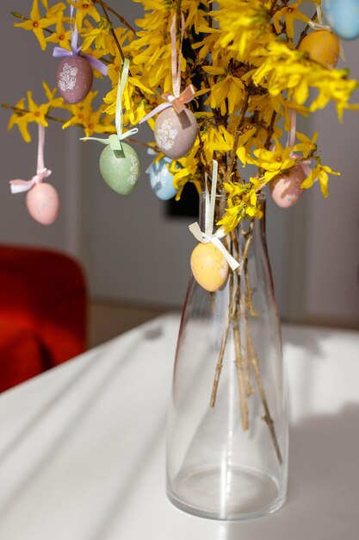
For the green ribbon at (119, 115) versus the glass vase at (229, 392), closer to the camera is the green ribbon.
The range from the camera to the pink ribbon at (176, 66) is 84 cm.
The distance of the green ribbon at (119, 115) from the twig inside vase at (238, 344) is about 24 cm.
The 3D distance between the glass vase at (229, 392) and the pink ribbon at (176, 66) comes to 30 cm.
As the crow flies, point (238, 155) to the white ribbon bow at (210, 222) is 6 cm.
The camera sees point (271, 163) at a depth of 89 cm.
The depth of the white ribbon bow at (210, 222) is 89 cm.
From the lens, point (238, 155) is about 89 cm away.
